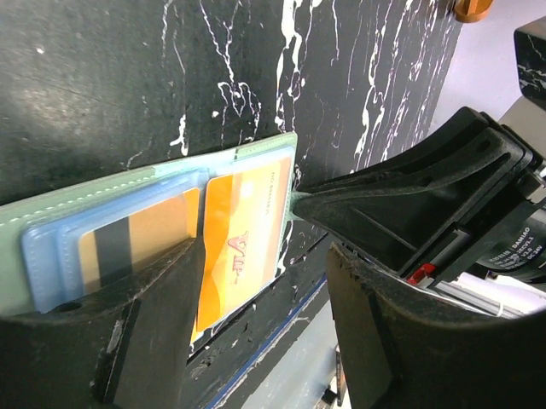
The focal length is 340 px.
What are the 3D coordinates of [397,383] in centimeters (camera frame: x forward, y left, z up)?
(6.8, -2.7, -3.6)

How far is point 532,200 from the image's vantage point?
6.41 inches

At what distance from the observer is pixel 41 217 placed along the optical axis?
0.307 feet

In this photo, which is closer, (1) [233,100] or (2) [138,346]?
(2) [138,346]

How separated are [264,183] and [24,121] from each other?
11.1 centimetres

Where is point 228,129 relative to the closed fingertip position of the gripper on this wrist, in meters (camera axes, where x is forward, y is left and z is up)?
(0.001, 0.016, 0.053)

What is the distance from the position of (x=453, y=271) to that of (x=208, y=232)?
0.149m

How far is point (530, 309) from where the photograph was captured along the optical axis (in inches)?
26.47

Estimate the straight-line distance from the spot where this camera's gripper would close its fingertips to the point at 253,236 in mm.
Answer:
37

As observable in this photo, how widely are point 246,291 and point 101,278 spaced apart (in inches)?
4.07

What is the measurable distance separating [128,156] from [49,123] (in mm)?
27

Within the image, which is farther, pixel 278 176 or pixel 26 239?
pixel 278 176

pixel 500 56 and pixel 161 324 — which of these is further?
pixel 500 56

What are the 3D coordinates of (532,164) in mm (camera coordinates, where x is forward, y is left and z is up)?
(169, -136, 22)

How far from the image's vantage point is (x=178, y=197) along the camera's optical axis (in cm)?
13.1

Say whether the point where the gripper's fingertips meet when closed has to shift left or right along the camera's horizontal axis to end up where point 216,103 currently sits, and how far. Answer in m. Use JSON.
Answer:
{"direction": "left", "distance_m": 0.019}

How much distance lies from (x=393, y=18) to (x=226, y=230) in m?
0.232

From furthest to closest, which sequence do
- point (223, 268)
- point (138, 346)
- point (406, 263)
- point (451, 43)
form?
point (451, 43)
point (406, 263)
point (223, 268)
point (138, 346)

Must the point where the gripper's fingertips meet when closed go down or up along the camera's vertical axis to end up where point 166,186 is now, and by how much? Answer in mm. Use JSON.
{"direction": "up", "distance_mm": 27}

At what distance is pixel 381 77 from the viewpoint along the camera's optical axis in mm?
298

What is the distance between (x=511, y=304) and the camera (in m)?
0.686

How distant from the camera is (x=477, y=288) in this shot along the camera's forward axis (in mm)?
716

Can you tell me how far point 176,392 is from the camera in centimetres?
11.1

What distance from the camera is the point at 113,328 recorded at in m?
0.066

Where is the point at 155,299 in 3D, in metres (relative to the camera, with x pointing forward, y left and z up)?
(0.090, 0.030, -0.025)

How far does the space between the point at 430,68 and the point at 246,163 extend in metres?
0.409

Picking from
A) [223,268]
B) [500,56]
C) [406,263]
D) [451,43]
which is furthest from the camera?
[500,56]
